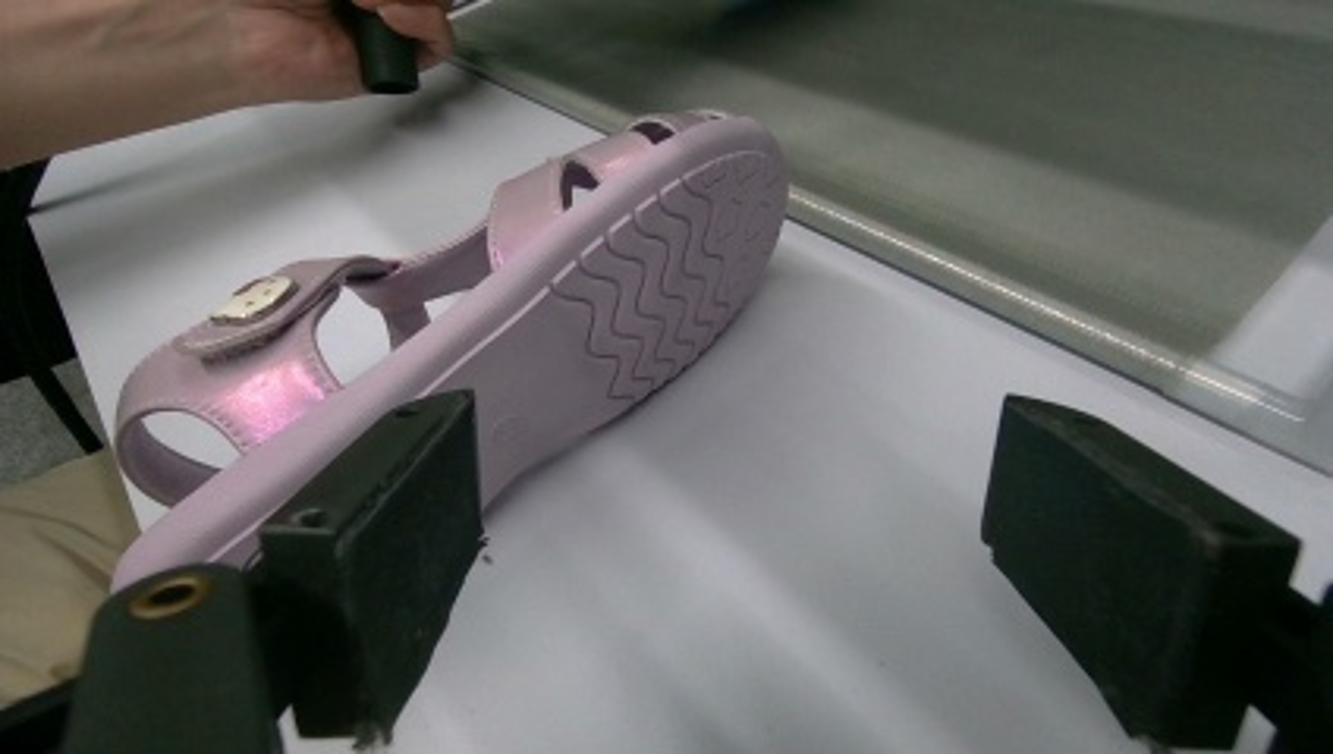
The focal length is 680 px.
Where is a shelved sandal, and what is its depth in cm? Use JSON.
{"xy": [608, 281], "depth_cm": 14.6}
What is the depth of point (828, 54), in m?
0.303
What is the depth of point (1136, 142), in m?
0.227
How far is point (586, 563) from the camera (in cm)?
16.3
